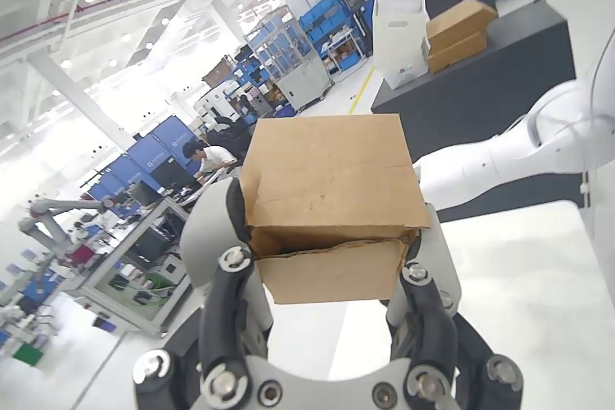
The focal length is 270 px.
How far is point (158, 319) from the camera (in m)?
2.720
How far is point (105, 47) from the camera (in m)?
6.520
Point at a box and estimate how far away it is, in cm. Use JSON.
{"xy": [330, 199], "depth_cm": 11.2}
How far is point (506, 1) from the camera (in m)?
3.844
